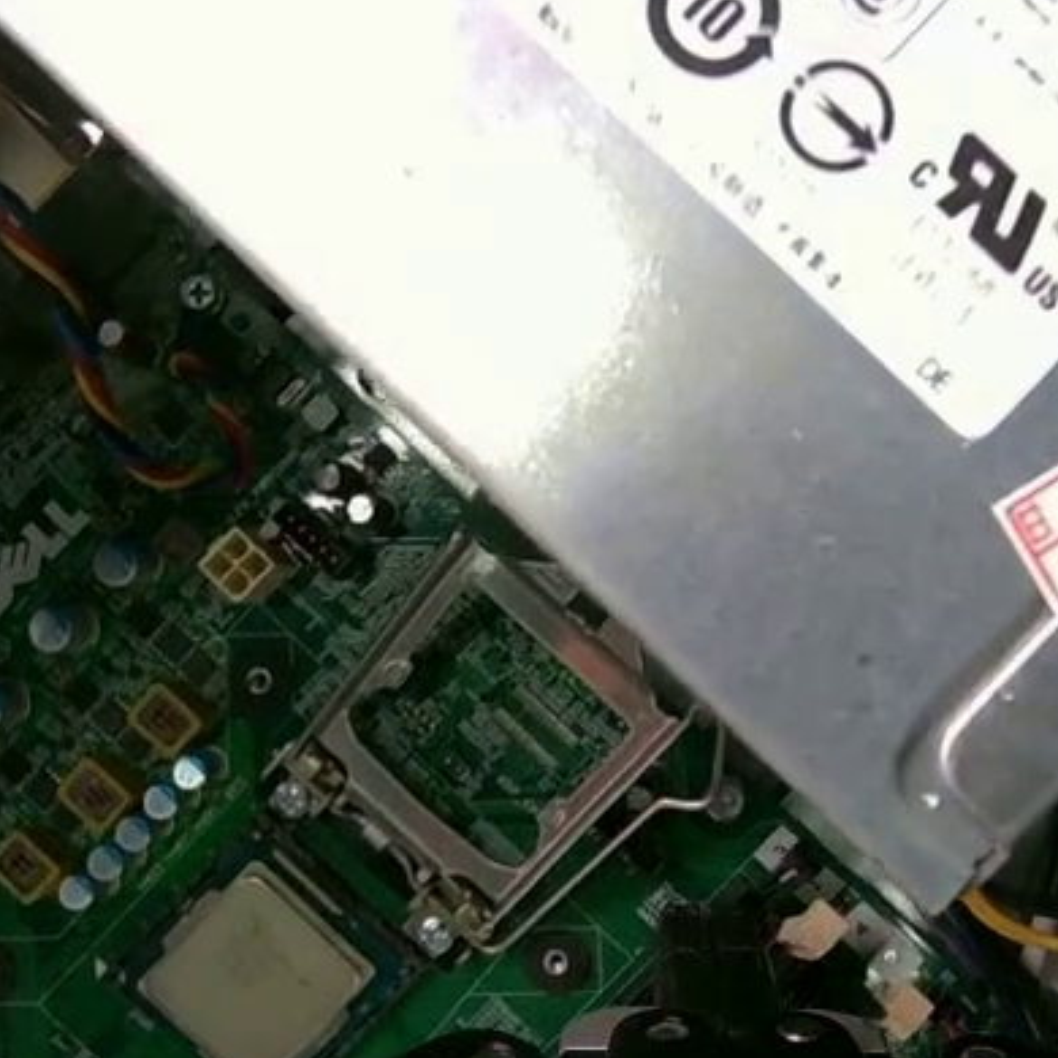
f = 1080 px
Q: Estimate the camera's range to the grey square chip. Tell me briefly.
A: Its depth is about 7.7 inches.
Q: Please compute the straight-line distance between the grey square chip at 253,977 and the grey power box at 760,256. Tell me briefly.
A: They're about 7.1 inches apart.
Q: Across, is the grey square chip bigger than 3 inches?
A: Nope.
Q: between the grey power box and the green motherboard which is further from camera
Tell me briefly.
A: My answer is the green motherboard.
